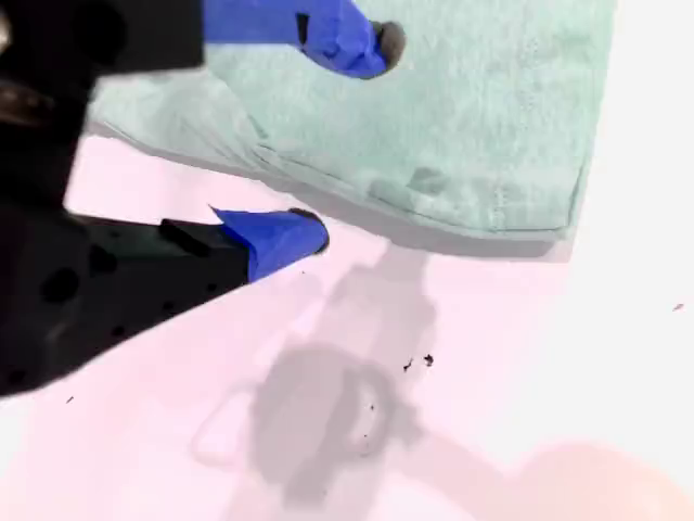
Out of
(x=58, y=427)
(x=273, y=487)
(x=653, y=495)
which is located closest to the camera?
(x=653, y=495)

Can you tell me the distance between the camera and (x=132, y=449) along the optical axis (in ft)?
0.637

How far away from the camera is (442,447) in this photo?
13.1cm

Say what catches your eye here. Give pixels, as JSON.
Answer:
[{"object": "cloth", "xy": [466, 110]}]

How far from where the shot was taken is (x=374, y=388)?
0.145 metres

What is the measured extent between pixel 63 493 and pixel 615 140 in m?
0.263

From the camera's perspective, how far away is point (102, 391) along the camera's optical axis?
0.212 m

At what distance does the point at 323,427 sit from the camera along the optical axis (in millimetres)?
152

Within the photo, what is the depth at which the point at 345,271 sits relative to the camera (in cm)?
16.0

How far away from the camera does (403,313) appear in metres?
0.146

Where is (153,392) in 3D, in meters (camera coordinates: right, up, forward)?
(-0.089, -0.064, 0.195)

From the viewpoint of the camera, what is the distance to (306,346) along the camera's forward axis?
162mm

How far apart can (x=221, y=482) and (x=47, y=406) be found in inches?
4.78

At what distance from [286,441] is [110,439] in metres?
0.095

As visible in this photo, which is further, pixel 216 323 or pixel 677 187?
pixel 216 323

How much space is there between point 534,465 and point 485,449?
0.012 meters

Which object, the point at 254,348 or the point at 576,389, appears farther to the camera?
the point at 254,348

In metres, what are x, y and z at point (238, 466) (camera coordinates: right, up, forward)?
(-0.047, -0.083, 0.166)
